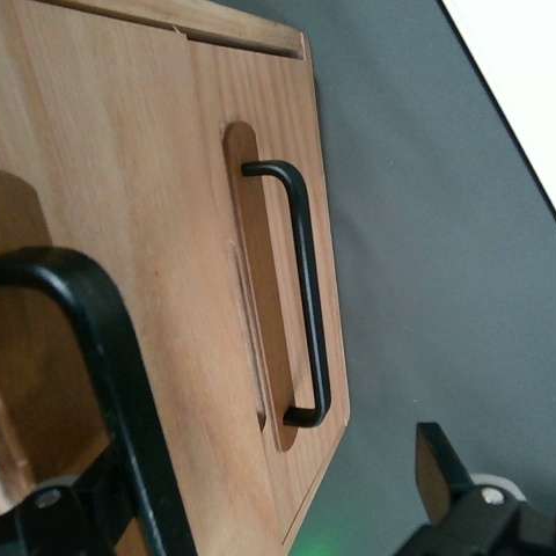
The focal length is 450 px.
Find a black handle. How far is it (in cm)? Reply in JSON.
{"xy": [85, 292], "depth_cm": 10.6}
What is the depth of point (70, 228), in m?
0.14
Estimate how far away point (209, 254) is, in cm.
20.6
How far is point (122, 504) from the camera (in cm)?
11.8
